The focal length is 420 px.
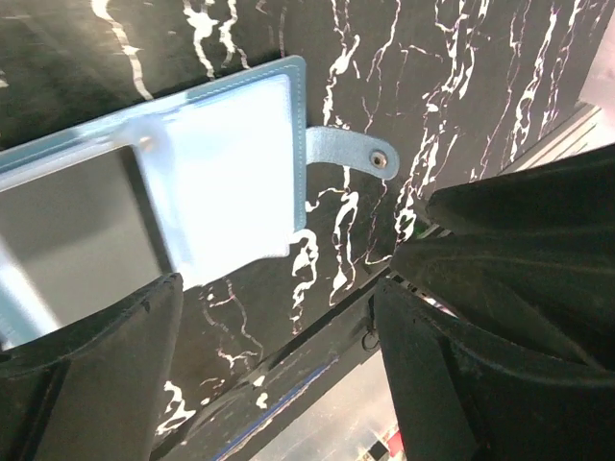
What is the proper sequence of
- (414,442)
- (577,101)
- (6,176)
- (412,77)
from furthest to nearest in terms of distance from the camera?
(577,101) > (412,77) > (6,176) > (414,442)

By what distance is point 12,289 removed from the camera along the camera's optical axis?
0.15 meters

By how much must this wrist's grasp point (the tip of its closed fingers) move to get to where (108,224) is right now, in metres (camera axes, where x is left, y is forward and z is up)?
(0.068, 0.012, 0.022)

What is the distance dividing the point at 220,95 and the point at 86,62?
5.0cm

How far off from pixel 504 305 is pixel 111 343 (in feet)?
0.39

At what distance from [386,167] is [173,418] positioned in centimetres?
22.4

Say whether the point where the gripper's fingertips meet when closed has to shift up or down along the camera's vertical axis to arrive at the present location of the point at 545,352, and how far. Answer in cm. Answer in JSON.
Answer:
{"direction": "down", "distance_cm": 2.0}

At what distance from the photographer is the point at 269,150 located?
19.8cm

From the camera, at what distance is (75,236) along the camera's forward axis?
0.15 metres

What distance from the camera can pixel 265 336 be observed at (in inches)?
12.03

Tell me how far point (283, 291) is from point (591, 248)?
0.20 meters

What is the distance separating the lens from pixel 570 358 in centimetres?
12.9

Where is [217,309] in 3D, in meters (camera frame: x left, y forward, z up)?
(0.055, 0.252, -0.049)

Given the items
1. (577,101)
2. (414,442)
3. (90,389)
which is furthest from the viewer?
(577,101)

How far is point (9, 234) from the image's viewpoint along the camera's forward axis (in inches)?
5.43

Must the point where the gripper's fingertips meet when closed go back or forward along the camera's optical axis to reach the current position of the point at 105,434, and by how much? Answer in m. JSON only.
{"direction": "back", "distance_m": 0.064}

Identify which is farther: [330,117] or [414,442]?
[330,117]

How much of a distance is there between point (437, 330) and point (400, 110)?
0.20 meters

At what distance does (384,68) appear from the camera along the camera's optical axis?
0.768 ft

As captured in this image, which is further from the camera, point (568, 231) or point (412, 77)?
point (412, 77)

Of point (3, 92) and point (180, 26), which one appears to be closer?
point (3, 92)

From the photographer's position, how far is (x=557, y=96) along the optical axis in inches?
16.74

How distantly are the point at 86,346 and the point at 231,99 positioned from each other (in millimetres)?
118

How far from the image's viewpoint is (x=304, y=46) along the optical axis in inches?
7.49

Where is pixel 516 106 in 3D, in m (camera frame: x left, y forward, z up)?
(-0.183, 0.375, 0.109)

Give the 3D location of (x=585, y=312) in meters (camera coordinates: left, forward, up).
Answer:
(-0.080, 0.124, -0.024)

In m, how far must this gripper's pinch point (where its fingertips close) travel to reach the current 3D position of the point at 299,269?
0.14
